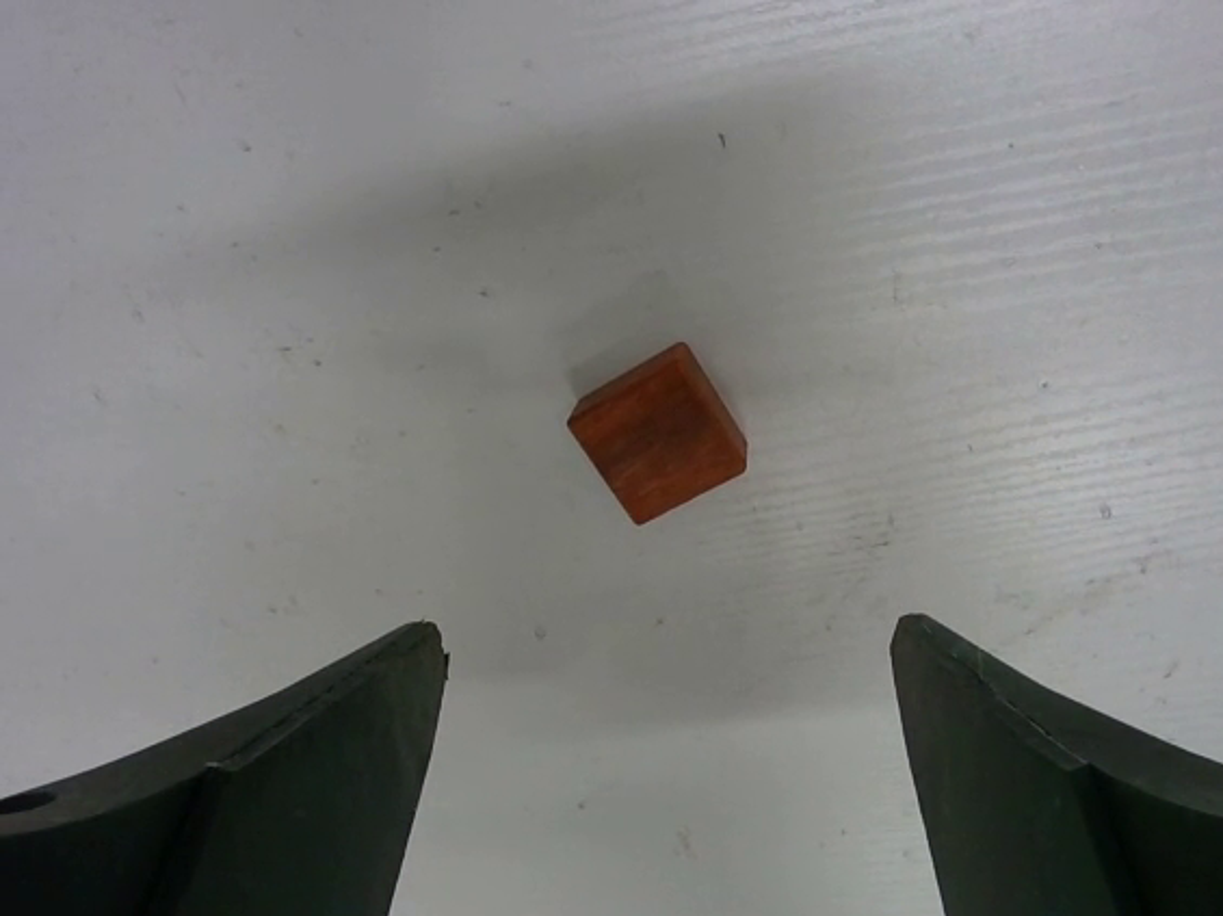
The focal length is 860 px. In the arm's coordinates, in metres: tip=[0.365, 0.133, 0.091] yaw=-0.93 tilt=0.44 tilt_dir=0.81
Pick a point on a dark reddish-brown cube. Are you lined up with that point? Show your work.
Dark reddish-brown cube: at (656, 432)
Where the gripper would land: (696, 494)
Error right in the image ≈ -0.007 m
Error up in the image ≈ 0.020 m
Image right, in the arm's axes = (cos(yaw), sin(yaw)) = (cos(-0.93), sin(-0.93)) = (0.598, -0.802)
Image up, in the arm's axes = (-sin(yaw), cos(yaw)) = (0.802, 0.598)
Move = error right × image right + error up × image up = -0.007 × (0.598, -0.802) + 0.020 × (0.802, 0.598) = (0.012, 0.018) m
New position = tip + move = (0.365, 0.133) + (0.012, 0.018) = (0.377, 0.151) m
Distance to move = √(0.012² + 0.018²) = 0.022 m
Lined up (within 0.02 m)? 0.022 ≥ 0.02, so no
